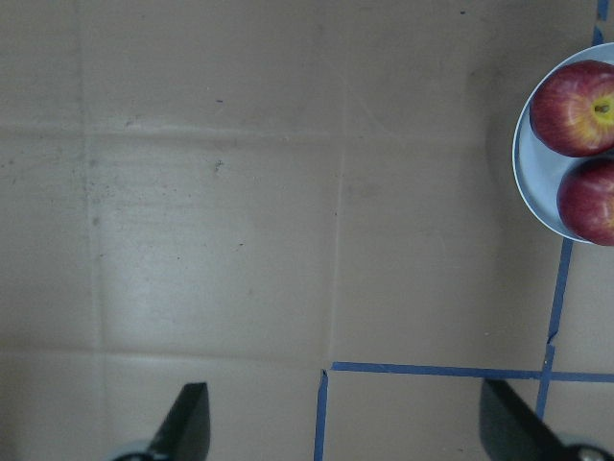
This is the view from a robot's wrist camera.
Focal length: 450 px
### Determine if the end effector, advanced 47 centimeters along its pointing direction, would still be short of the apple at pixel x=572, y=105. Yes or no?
no

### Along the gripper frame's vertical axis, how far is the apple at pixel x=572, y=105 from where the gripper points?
up: 13.8 centimeters

